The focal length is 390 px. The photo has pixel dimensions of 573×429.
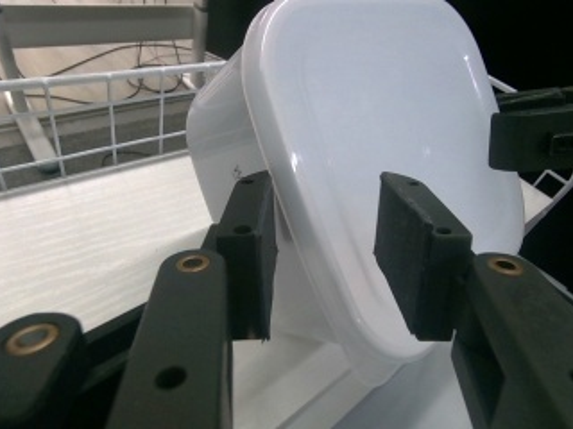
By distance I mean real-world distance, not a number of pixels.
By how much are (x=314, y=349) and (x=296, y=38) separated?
0.282m

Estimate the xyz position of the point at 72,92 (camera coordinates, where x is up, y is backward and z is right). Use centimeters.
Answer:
(51.7, -166.6, -90.1)

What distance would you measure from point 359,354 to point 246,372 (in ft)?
0.674

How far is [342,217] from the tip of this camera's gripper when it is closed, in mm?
43

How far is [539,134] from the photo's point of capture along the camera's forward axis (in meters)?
0.167

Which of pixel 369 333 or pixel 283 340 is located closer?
pixel 369 333

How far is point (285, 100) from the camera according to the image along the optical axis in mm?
151

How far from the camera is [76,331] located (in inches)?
2.45

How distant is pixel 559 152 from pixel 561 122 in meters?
0.013

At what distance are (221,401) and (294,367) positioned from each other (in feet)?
1.030

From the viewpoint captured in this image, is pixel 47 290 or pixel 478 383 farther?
pixel 47 290

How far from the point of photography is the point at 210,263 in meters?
0.078

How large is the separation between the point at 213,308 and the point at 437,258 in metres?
0.048

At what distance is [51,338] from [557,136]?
0.190m

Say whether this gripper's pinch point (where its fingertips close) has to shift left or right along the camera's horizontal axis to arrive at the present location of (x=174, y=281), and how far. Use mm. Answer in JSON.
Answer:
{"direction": "left", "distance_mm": 35}

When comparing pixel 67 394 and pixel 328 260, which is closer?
pixel 67 394

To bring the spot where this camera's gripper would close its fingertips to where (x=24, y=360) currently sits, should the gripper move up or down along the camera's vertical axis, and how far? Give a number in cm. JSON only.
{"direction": "down", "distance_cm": 1.9}

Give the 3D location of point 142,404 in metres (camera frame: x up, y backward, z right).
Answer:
(-0.024, -0.049, -0.018)

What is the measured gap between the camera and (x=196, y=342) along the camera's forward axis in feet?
0.193

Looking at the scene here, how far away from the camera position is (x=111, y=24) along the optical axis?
4.799ft

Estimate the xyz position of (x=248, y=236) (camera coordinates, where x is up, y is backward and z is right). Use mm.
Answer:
(-5, -84, -8)

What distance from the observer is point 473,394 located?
7.1cm

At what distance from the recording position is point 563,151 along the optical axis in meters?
0.162

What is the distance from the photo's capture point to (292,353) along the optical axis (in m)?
0.353

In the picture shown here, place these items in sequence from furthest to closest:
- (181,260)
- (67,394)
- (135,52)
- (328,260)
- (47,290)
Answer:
(135,52) > (47,290) > (328,260) > (181,260) > (67,394)

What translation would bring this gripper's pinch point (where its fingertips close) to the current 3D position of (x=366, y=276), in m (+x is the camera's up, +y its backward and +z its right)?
(-0.022, -0.041, 0.017)

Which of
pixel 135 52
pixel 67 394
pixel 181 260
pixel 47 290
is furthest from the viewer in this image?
pixel 135 52
